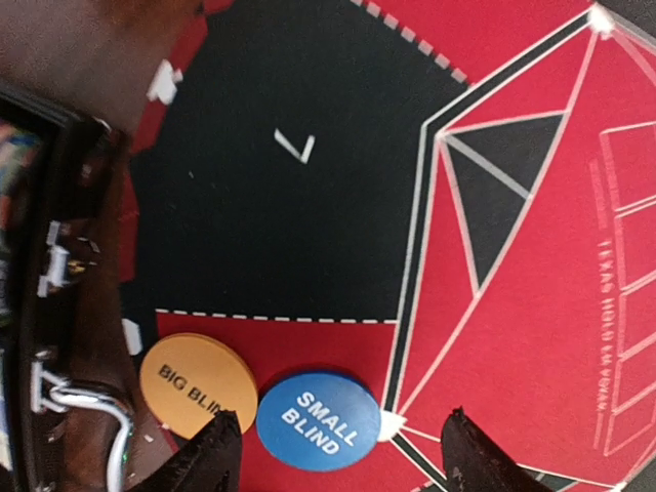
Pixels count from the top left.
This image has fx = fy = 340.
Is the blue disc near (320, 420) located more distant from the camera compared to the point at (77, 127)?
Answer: Yes
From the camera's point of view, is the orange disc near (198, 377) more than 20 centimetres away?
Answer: No
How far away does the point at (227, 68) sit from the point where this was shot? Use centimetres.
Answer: Around 10.1 centimetres.
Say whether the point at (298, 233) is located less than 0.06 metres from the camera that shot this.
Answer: No
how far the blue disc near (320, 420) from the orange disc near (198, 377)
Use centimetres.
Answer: Around 4.8 centimetres, point to point.
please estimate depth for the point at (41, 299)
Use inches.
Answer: Approximately 3.3 inches.
